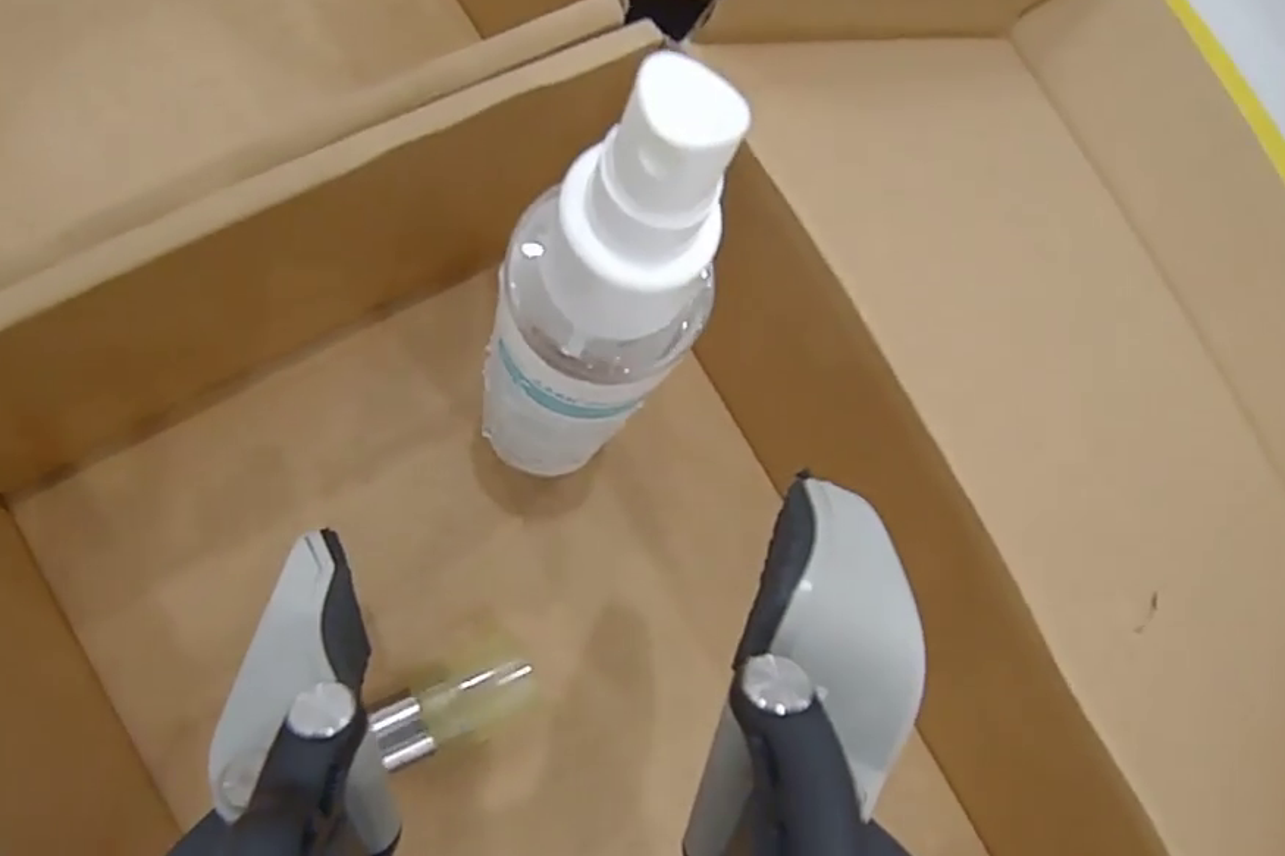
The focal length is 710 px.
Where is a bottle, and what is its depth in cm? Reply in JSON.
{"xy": [608, 279], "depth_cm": 10.8}
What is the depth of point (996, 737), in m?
0.196
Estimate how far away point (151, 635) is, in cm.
19.6
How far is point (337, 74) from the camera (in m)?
0.224
